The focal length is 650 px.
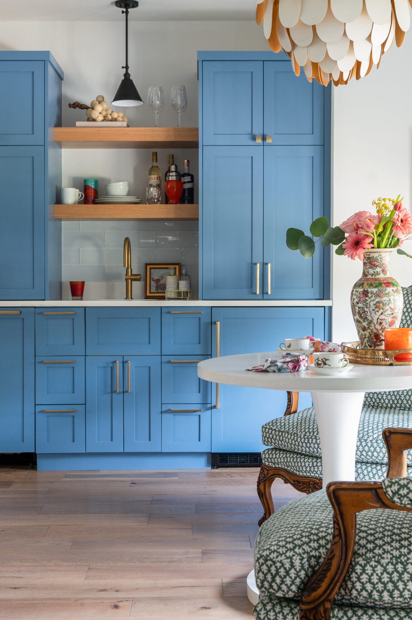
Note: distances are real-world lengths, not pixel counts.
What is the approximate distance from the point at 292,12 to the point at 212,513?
88.0 inches

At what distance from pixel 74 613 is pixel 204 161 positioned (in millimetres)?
2494

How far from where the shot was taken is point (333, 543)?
1.37m

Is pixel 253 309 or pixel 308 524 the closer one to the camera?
pixel 308 524

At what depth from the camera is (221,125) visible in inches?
148

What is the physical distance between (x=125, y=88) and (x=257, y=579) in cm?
307

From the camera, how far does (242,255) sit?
3818 millimetres

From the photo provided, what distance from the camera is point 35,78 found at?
3732mm

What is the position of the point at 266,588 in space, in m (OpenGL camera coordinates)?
(0.13, -0.59, -1.43)

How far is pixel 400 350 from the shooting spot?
2335 millimetres

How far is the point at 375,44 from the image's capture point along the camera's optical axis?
1.90 m

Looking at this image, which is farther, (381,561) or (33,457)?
(33,457)

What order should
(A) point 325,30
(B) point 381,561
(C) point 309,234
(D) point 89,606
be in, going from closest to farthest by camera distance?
(B) point 381,561, (A) point 325,30, (D) point 89,606, (C) point 309,234

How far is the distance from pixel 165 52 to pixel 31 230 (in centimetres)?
149

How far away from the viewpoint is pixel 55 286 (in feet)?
13.2

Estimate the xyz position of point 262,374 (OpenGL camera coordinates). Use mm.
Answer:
(174, -199, -2035)

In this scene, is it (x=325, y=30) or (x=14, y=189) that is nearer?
(x=325, y=30)

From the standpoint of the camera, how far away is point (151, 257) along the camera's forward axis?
424 centimetres

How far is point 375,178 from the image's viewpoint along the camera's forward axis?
382 cm

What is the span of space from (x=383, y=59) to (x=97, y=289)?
2.28m

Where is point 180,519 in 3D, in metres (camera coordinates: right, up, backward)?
(-0.12, -0.96, -3.03)

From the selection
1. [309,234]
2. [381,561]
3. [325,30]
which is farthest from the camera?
[309,234]

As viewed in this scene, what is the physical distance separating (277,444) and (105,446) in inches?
57.7
